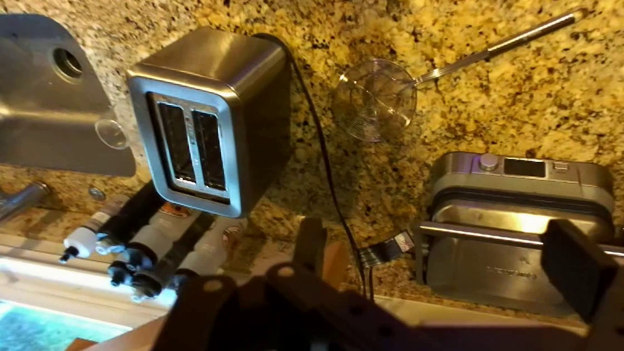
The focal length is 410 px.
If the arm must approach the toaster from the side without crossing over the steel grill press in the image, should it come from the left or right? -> left
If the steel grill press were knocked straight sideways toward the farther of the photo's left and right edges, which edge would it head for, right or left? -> left
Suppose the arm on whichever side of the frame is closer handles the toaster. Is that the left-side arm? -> yes
